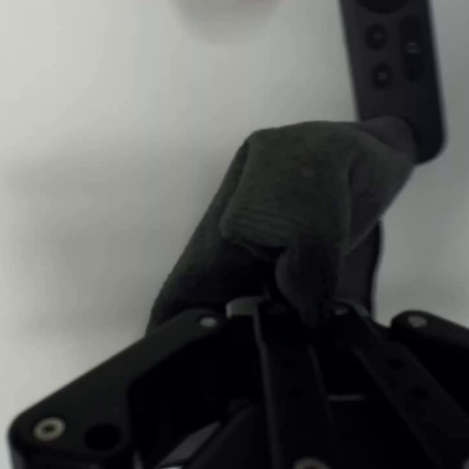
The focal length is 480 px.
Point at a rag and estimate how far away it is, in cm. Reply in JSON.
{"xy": [298, 182], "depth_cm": 13.4}
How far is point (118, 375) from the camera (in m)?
0.100
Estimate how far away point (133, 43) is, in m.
0.228
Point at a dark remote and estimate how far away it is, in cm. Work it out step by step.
Location: (402, 71)
Opposite edges: (353, 85), (438, 74)
Size in the image = √((438 − 353)² + (85 − 74)²) = 86 px
Real size ≈ 4.6 cm
Distance = focal length × real size ÷ size in the image = 480 × 4.6 ÷ 86 = 25.7 cm
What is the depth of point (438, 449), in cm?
7.3
